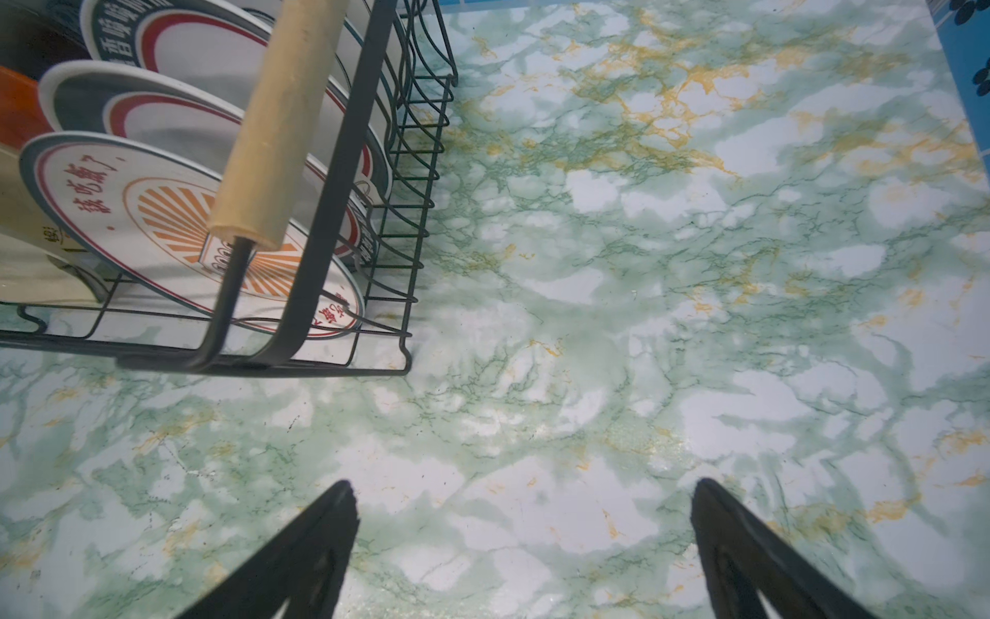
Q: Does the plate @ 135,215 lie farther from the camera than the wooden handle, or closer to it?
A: Farther
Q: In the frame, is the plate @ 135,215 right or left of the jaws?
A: Left
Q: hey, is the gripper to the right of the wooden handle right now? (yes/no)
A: Yes
